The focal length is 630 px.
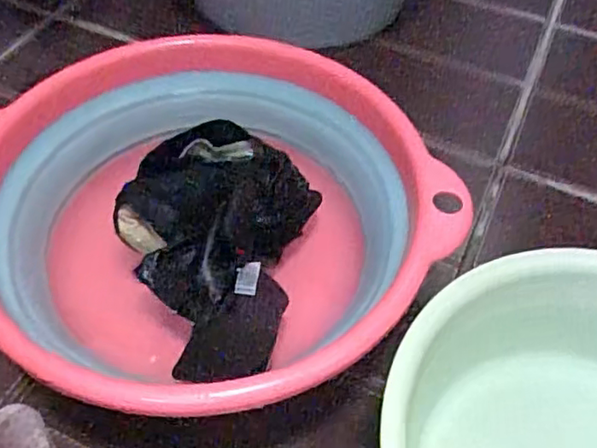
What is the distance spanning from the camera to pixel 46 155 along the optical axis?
0.536m

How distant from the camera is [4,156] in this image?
1.690 feet

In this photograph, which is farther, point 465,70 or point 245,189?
point 465,70

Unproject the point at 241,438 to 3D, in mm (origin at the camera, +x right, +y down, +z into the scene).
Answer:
(-45, 169, 497)

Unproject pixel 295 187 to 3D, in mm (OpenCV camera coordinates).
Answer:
(-3, -31, 541)

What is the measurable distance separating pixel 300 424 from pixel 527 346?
18.7cm

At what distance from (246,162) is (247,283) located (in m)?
0.114

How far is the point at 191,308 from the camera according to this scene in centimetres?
47.1

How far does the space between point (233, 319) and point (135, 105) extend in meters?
0.245

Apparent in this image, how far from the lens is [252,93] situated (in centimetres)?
60.7

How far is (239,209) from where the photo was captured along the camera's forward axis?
51.9 cm

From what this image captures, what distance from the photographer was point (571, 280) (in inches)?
18.57

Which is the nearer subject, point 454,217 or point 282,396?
point 282,396

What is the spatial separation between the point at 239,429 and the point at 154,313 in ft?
0.378

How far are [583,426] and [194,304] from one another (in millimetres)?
308

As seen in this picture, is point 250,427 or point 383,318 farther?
point 250,427

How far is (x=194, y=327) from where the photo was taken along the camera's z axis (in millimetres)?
467

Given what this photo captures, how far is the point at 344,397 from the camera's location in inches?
19.29

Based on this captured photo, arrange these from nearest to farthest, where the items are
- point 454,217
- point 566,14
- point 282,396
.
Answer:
point 282,396, point 454,217, point 566,14

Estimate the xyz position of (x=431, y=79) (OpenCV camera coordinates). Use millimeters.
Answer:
(208, -224, 977)

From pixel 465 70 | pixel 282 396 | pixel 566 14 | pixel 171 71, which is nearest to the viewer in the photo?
pixel 282 396

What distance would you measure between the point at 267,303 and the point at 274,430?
103 mm

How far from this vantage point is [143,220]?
1.638 feet
